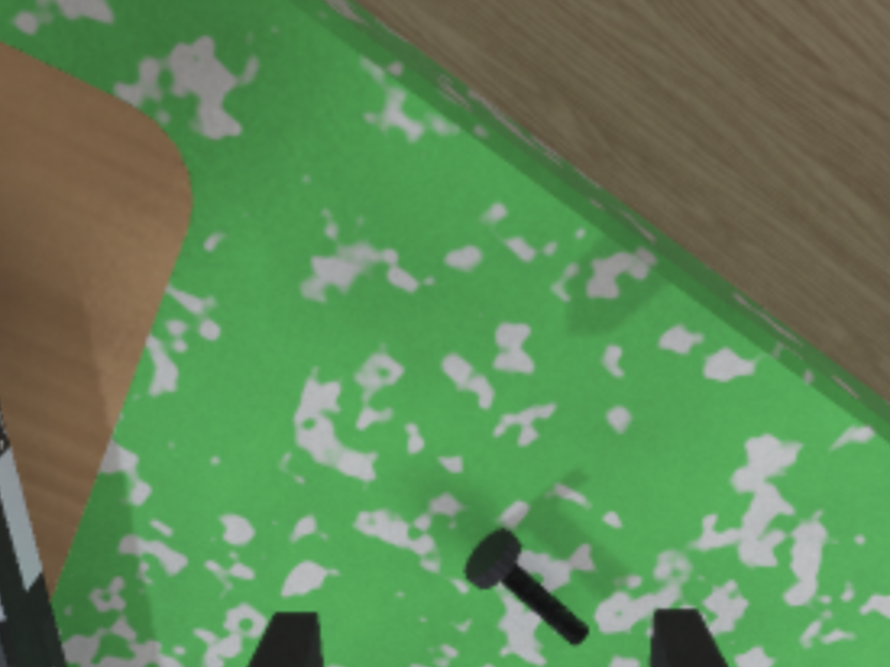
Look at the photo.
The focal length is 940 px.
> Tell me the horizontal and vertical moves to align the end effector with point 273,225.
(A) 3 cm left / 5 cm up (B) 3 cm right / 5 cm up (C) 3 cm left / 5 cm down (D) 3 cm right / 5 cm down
(A)
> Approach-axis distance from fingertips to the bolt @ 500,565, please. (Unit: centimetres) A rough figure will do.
2 cm
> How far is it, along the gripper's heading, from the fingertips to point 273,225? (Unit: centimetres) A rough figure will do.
3 cm
